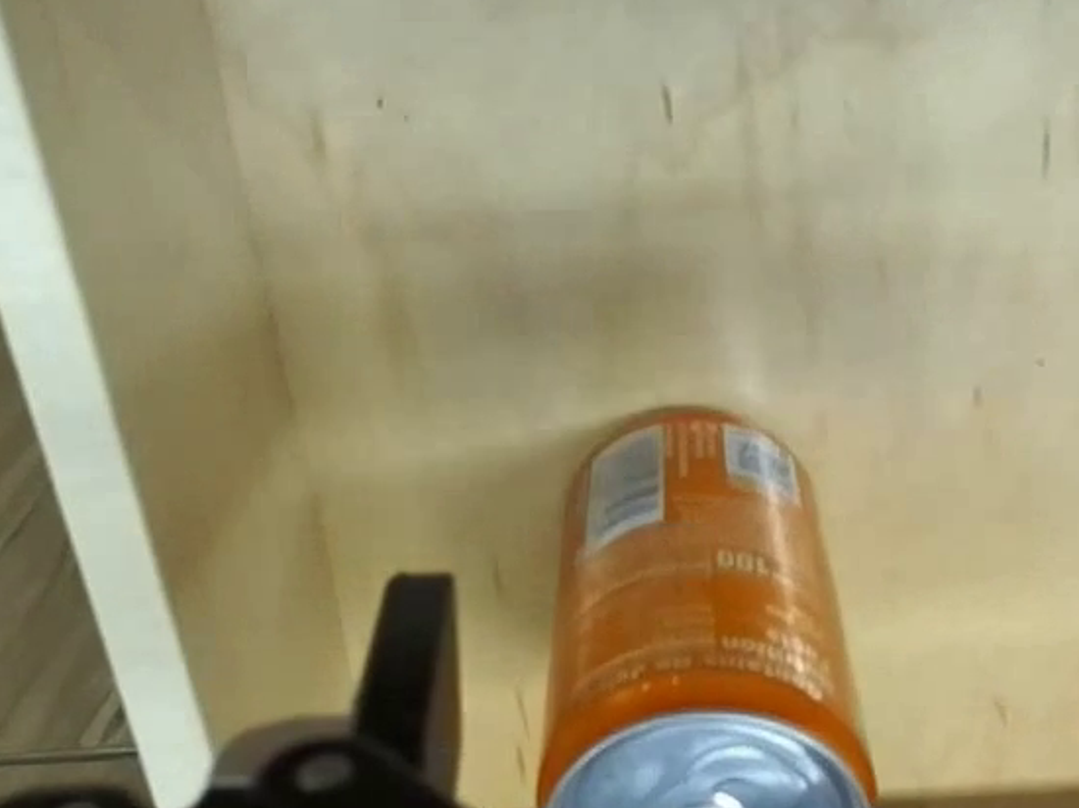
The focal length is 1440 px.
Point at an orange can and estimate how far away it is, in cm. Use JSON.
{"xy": [705, 777], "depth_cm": 22.3}
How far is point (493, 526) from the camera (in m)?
0.33
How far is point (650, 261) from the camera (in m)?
0.29
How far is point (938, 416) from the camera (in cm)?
30.7
